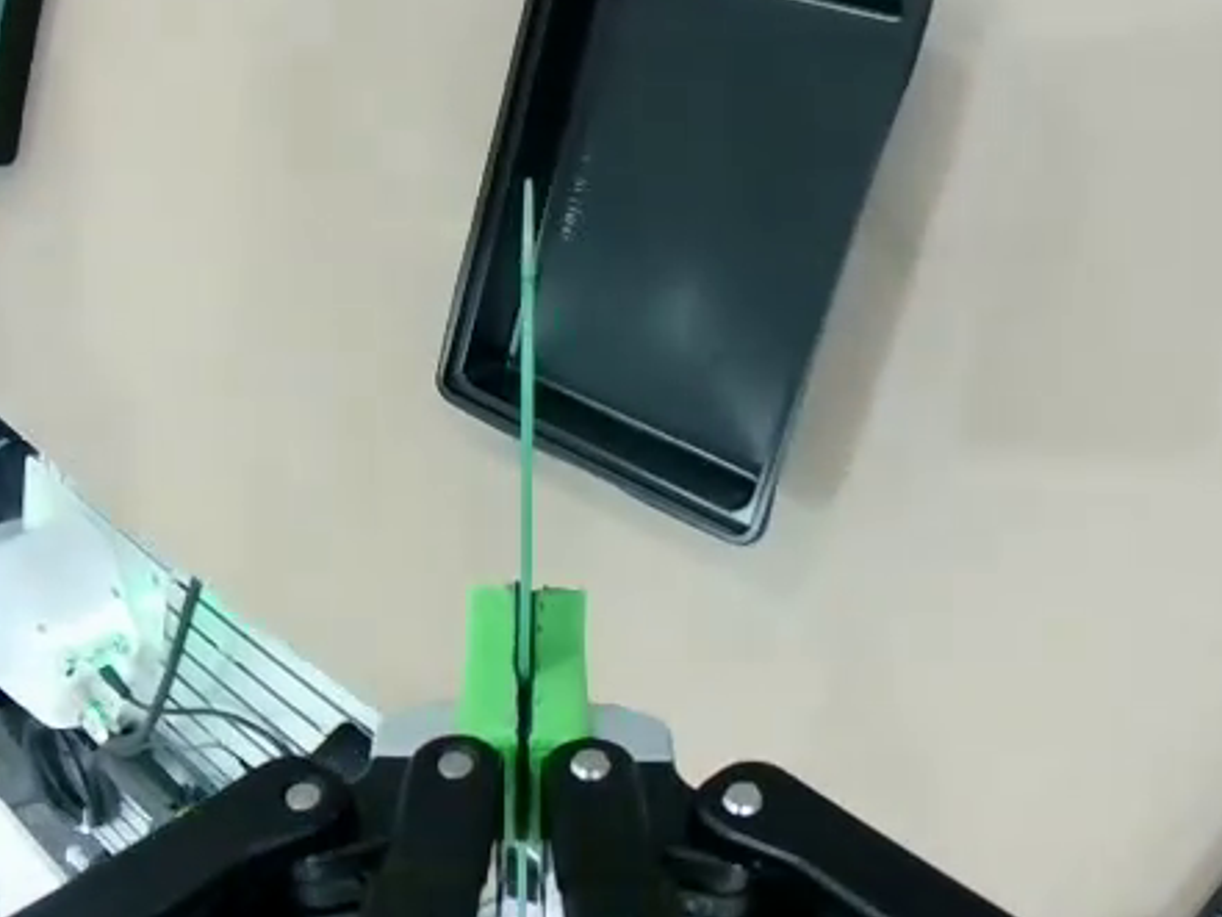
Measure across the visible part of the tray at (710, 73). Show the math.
Physical size ≈ 13.0 cm
Edges: (487, 159), (843, 256)
Apparent size = √((843 - 487)² + (256 - 159)²) = 369 px
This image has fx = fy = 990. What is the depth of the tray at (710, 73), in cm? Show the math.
Depth = focal length × physical size / apparent size = 990 × 13.0 / 369 = 34.9 cm
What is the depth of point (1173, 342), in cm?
25.6
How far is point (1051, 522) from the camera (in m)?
0.28
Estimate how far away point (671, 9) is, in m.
0.34
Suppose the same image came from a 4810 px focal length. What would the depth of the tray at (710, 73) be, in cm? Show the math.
Depth = focal length × physical size / apparent size = 4810 × 13.0 / 369 = 169.5 cm
